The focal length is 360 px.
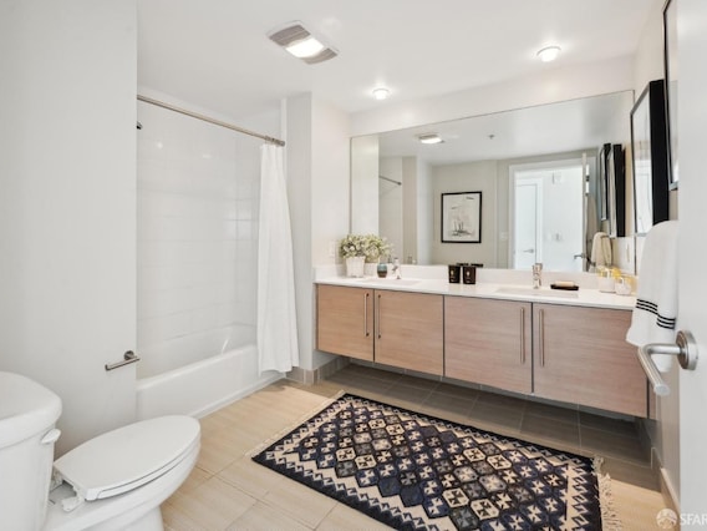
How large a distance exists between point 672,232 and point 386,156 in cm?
228

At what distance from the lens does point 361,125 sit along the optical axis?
321 centimetres

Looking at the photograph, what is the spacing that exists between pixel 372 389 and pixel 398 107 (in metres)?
2.29

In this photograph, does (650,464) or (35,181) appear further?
(650,464)

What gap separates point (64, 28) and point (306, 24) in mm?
1092

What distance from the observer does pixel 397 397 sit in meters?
2.73

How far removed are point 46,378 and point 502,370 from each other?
7.45 feet

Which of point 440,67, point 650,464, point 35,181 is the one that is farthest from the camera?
point 440,67

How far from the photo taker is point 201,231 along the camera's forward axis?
3.08 m

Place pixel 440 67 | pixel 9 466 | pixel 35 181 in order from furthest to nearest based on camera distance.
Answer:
1. pixel 440 67
2. pixel 35 181
3. pixel 9 466

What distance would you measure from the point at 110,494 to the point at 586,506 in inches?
73.4

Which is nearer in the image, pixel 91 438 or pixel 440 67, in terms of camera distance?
pixel 91 438

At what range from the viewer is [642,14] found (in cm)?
186

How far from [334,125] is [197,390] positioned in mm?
2279

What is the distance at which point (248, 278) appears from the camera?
3407mm

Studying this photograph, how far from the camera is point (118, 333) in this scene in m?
1.66

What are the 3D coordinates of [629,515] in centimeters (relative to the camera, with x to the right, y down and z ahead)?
(115, 104, 156)

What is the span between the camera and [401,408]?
2.54 metres

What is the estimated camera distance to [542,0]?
1760 millimetres

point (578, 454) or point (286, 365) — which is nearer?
point (578, 454)

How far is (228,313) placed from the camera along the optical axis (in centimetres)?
335

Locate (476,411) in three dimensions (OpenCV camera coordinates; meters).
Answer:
(0.83, 0.99, 2.50)

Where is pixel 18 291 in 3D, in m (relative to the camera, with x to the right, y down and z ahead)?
(-1.28, 0.10, 1.35)
